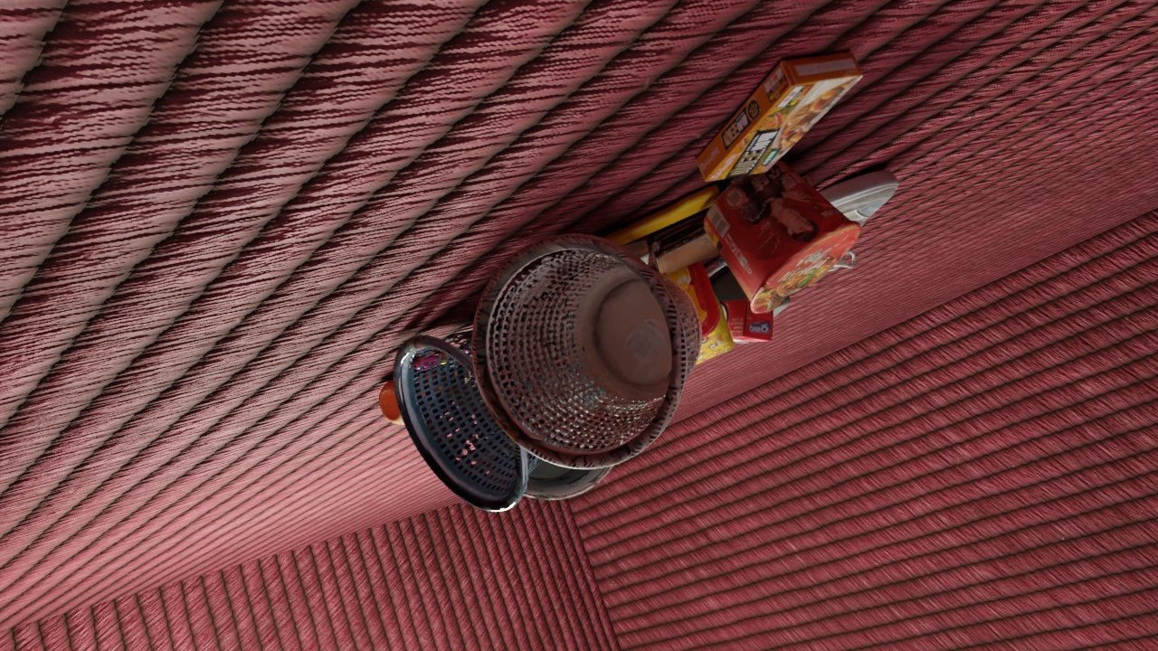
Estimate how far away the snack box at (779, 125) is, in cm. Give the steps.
Endpoints: (708, 181), (838, 52)
Actual size ≈ 16.0 cm
Size in the image = √((838 - 708)² + (181 - 52)²) = 183 px
Focal length ≈ 830 px
Depth = focal length × actual size / size in the image = 830 × 16.0 / 183 = 72.6 cm
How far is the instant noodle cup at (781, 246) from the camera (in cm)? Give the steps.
Endpoints: (745, 295), (859, 224)
Actual size ≈ 13.9 cm
Size in the image = √((859 - 745)² + (295 - 224)²) = 134 px
Depth = focal length × actual size / size in the image = 830 × 13.9 / 134 = 86.1 cm
